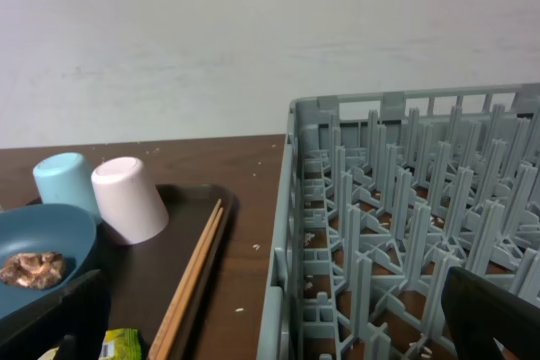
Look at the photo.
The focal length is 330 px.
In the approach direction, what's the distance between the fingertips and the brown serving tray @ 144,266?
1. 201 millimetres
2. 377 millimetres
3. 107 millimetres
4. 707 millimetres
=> 1
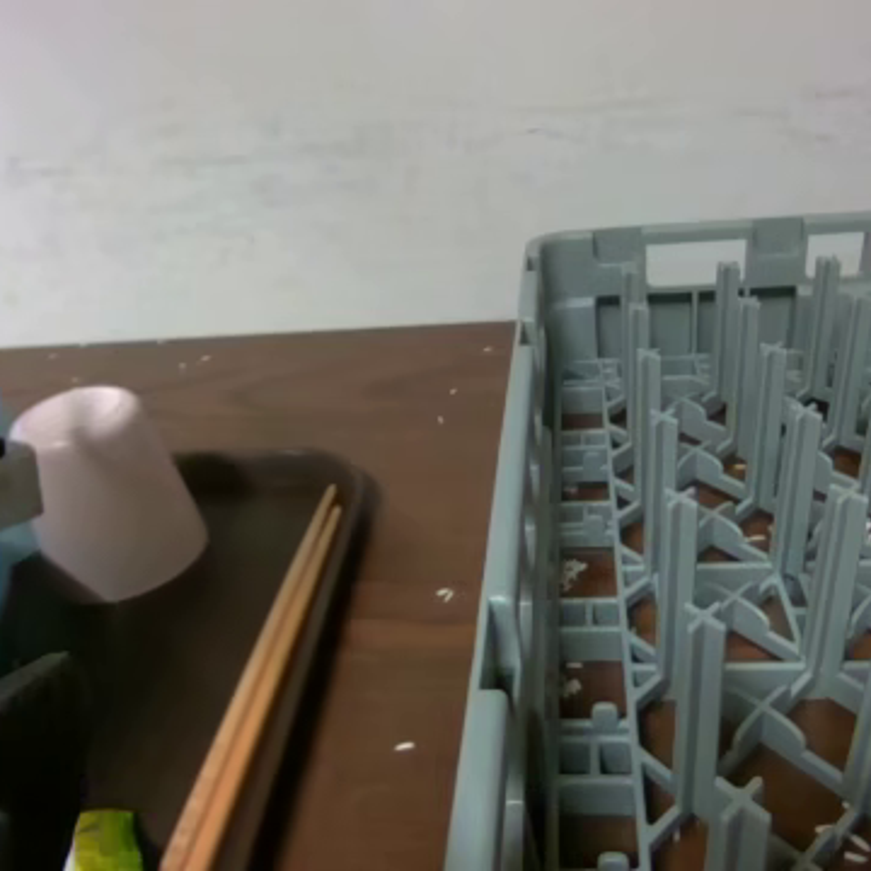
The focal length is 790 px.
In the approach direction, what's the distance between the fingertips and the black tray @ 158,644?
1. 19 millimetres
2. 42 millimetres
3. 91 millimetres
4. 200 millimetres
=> 4
